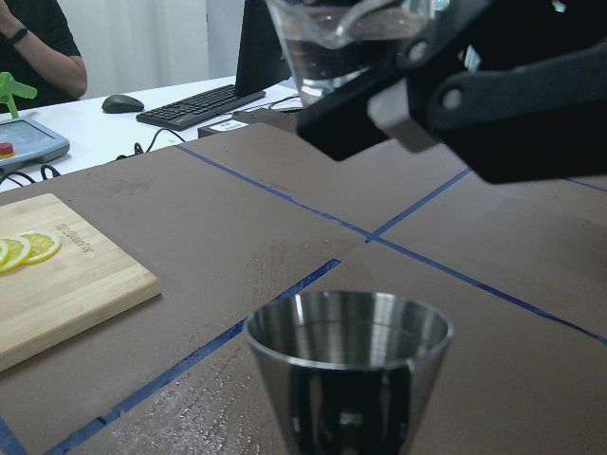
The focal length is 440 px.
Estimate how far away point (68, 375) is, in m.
0.331
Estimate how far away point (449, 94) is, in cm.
10.1
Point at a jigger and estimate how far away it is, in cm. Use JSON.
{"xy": [317, 369], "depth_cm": 8.9}
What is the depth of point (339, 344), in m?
0.139
